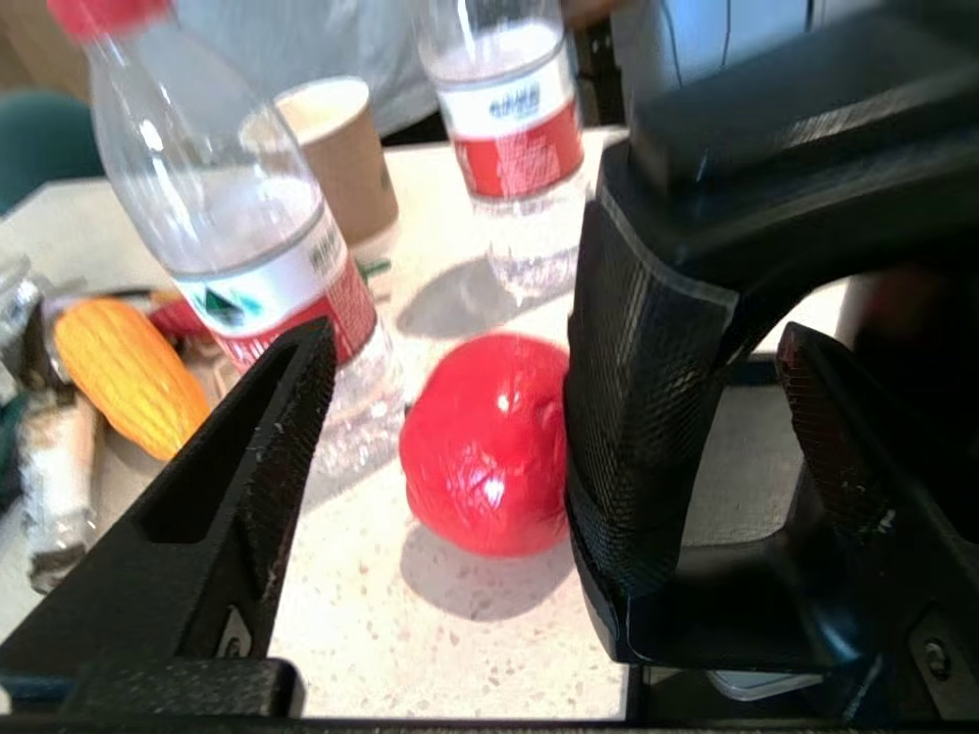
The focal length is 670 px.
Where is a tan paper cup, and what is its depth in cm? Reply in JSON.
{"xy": [324, 110], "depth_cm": 38.5}
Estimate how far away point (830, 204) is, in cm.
8.1
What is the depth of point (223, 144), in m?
0.22
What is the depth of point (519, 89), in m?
0.29
